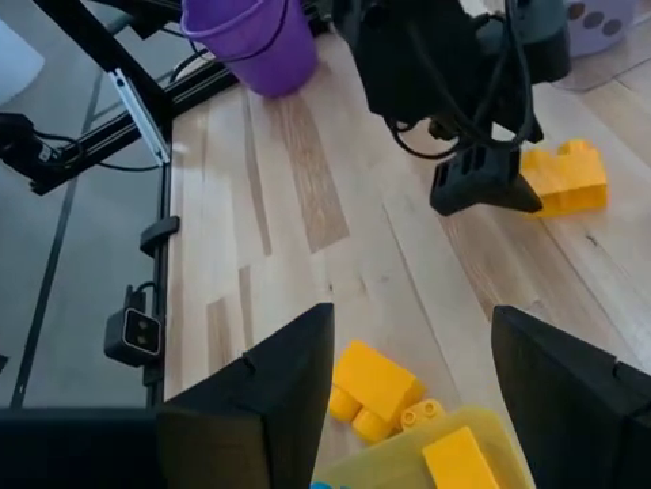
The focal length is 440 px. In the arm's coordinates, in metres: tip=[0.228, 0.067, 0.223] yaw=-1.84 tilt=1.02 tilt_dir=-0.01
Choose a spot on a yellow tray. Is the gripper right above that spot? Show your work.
Yellow tray: pixel (389, 466)
Going straight down, the gripper lands at: (530, 468)
Gap right in the image ≈ -0.086 m
Gap up in the image ≈ 0.001 m
Image right, in the arm's axes = (cos(yaw), sin(yaw)) = (cos(-1.84), sin(-1.84)) = (-0.266, -0.964)
Image up, in the arm's axes = (-sin(yaw), cos(yaw)) = (0.964, -0.266)
Move = gap right × image right + gap up × image up = -0.086 × (-0.266, -0.964) + 0.001 × (0.964, -0.266) = (0.024, 0.083) m
Goal = tip + move = (0.228, 0.067) + (0.024, 0.083) = (0.252, 0.150) m
Distance to move = √(0.024² + 0.083²) = 0.086 m
Lined up (within 0.02 m)? 0.086 ≥ 0.02, so no
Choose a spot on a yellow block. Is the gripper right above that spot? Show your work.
Yellow block: pixel (564, 175)
Going straight down, the gripper lands at: (530, 468)
Gap right in the image ≈ 0.070 m
Gap up in the image ≈ 0.207 m
Image right, in the arm's axes = (cos(yaw), sin(yaw)) = (cos(-1.84), sin(-1.84)) = (-0.266, -0.964)
Image up, in the arm's axes = (-sin(yaw), cos(yaw)) = (0.964, -0.266)
Move = gap right × image right + gap up × image up = 0.070 × (-0.266, -0.964) + 0.207 × (0.964, -0.266) = (0.181, -0.123) m
Goal = tip + move = (0.228, 0.067) + (0.181, -0.123) = (0.409, -0.056) m
Distance to move = √(0.181² + (-0.123)²) = 0.219 m
Lined up (within 0.02 m)? 0.219 ≥ 0.02, so no
